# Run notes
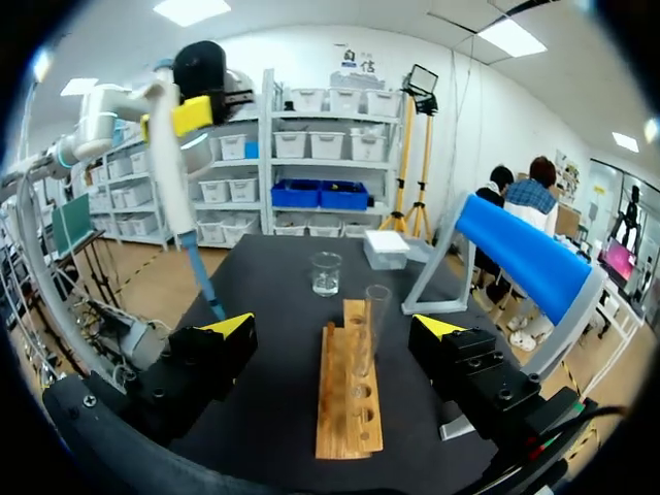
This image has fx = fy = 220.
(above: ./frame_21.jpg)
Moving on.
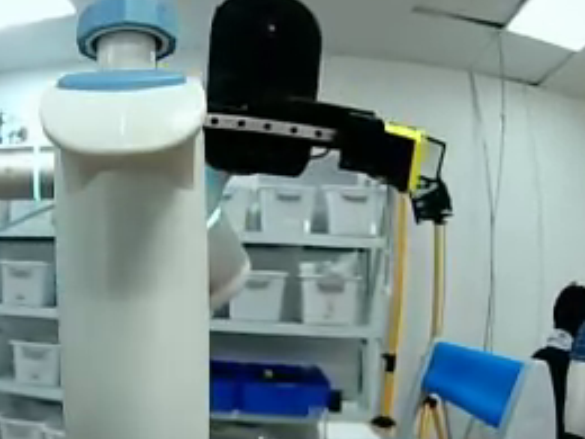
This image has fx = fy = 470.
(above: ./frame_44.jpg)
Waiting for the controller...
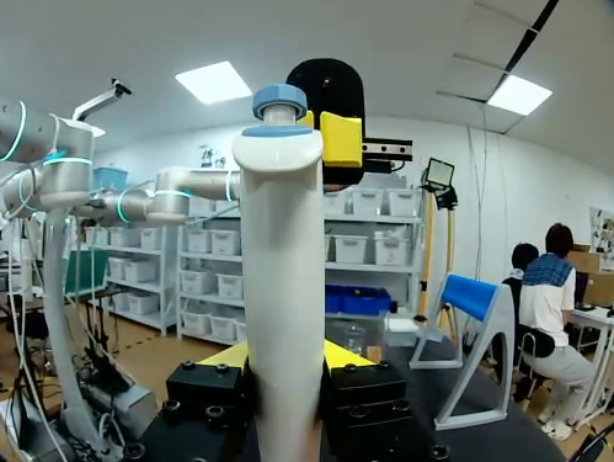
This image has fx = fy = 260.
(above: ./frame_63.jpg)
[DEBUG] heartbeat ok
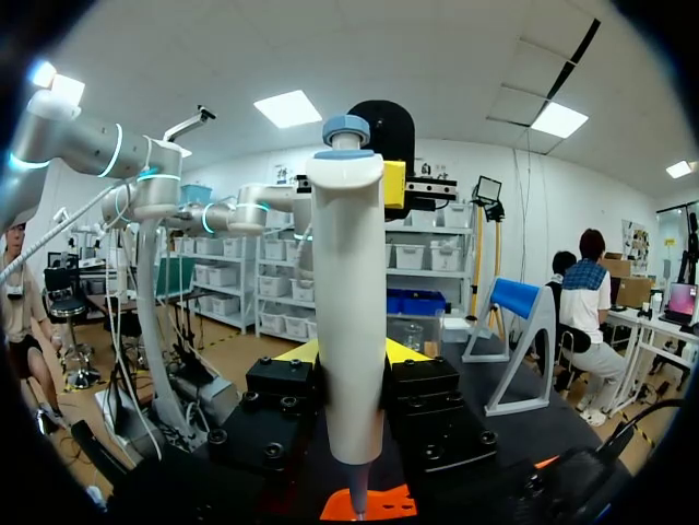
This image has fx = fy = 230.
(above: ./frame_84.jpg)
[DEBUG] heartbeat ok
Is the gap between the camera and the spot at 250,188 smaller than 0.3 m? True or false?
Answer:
False.
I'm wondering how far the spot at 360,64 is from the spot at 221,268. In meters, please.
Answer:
Approximately 2.98 m.
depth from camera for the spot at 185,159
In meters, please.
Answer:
Approximately 3.17 m.
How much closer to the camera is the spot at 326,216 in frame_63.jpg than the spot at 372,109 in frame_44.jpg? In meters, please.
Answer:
0.69 m.
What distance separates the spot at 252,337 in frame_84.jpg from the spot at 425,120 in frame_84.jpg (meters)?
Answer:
Approximately 3.29 m.
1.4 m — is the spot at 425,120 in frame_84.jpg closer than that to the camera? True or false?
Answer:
False.
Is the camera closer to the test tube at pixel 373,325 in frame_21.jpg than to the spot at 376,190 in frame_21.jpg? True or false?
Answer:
True.
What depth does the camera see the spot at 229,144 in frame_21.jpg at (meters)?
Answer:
Approximately 1.71 m.
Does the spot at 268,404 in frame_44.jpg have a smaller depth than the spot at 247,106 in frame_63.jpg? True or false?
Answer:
True.
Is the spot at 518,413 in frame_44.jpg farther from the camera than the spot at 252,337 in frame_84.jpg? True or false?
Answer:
False.
